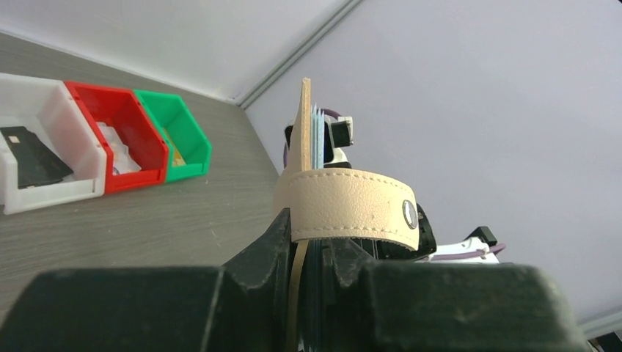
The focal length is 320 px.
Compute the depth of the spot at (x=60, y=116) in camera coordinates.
0.476 m.
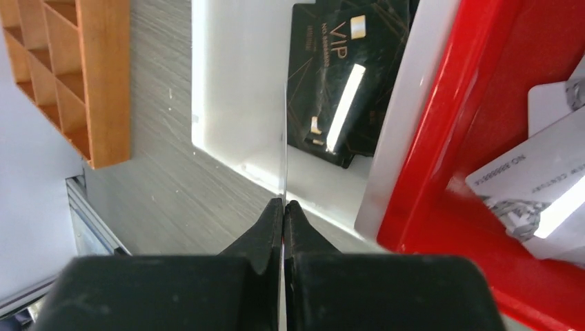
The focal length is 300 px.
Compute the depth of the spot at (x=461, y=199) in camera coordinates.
0.167 m.
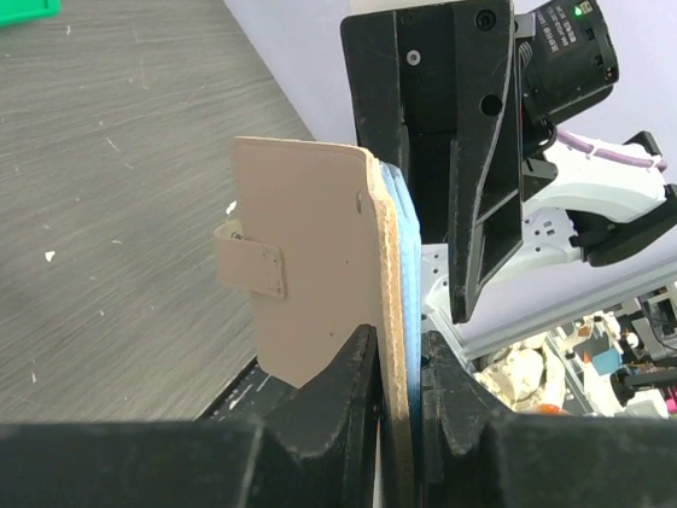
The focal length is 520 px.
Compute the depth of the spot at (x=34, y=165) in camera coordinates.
0.497 m.
